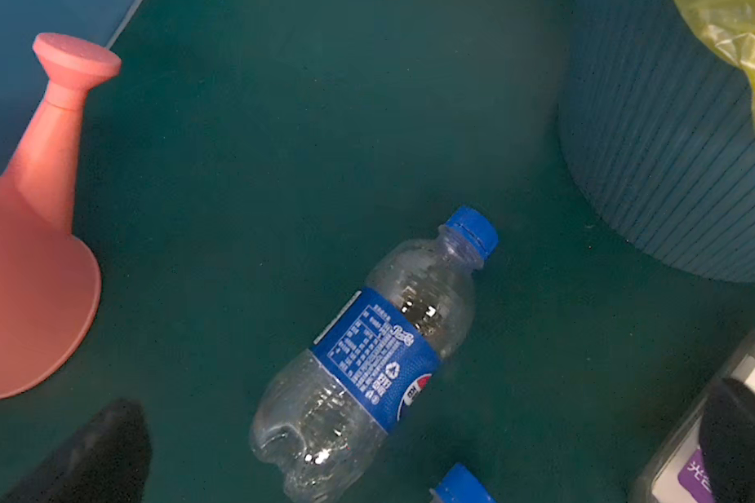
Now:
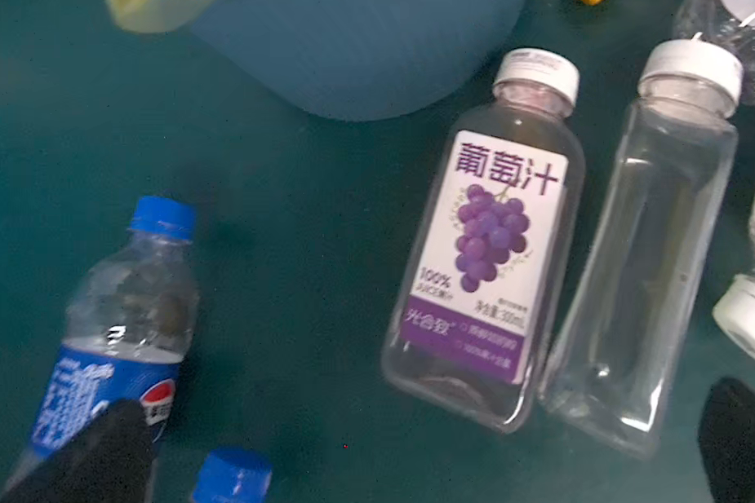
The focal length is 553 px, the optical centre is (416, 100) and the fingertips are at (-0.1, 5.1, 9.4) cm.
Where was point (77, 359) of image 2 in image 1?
[388, 314]
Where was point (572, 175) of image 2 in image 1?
out of view
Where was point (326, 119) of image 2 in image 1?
[615, 232]
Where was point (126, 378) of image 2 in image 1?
[417, 355]
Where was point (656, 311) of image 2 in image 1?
out of view
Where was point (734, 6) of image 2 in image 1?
out of view
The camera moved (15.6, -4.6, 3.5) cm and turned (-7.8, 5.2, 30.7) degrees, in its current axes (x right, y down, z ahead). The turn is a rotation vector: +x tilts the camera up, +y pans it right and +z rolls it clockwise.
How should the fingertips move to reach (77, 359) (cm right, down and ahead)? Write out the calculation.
In image 1: (388, 314)
Lens distortion: small
Corrected for the turn = (388, 314) rotated by (7.8, -5.2, -30.7) degrees = (432, 232)
Disparity in x = 432 − 77 = 355 px
Pixels from centre = 432 − 416 = 16 px
Depth = (focal length × move right − pixels from centre × move ahead) / disparity = (553 × 15.6 − 16 × 3.5) / 355 = (8626.8 − 56) / 355 = 8570.8 / 355 = 24.1 cm
Right of the camera ≈ -14.8 cm
Down from the camera ≈ 10.5 cm
From the fingertips = (right, down, depth) − fingertips = (-14.8, 10.5, 24.1) − (-0.1, 5.1, 9.4) = (-14.7, 5.4, 14.7) cm
Between the fingers? no
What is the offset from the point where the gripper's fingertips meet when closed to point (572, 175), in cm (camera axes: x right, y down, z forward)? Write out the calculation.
In image 1: out of view, so can't triangulate
Estimated depth ≈ 24.3 cm
Right of the camera ≈ 6.9 cm
Down from the camera ≈ 3.1 cm
From the fingertips = (right, down, depth) − fingertips = (6.9, 3.1, 24.3) − (-0.1, 5.1, 9.4) = (7.0, -2.0, 14.9) cm
Between the fingers? no
